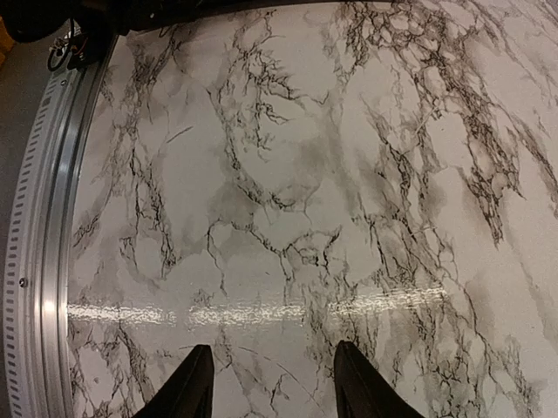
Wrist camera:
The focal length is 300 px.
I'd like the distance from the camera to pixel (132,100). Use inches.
11.6 in from the camera.

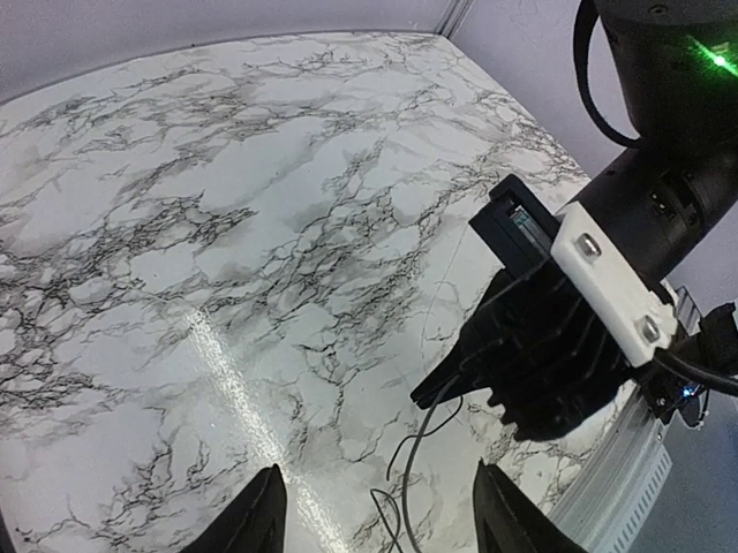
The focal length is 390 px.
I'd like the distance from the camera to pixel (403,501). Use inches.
10.4 in from the camera.

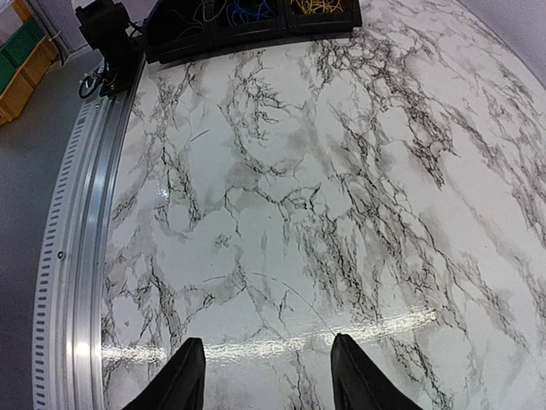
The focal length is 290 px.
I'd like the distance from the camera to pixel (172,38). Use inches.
20.2 in from the camera.

